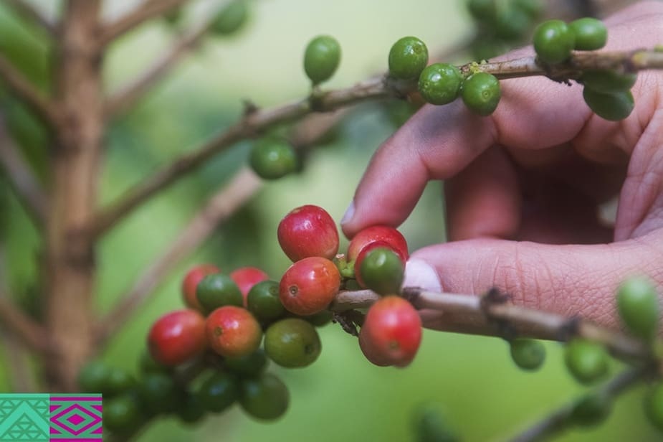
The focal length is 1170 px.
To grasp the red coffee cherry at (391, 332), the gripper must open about 1.3 centimetres.
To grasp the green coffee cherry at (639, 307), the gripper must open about 0.8 centimetres.
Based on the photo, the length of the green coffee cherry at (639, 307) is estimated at 1.2 centimetres.
